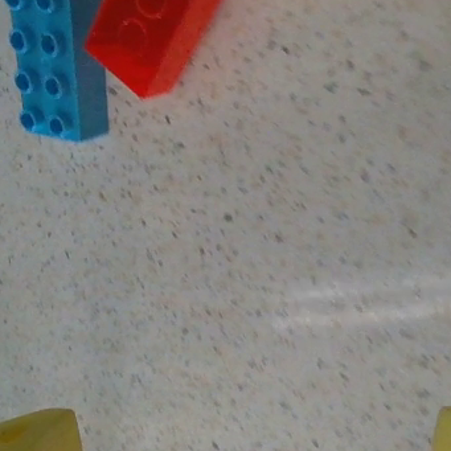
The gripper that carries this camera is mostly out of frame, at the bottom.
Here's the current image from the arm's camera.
What move do the gripper fingers need, in their own frame, to reach the red lego? A rough figure will do. -> 3 centimetres to the left, then 7 centimetres up, then 12 centimetres forward
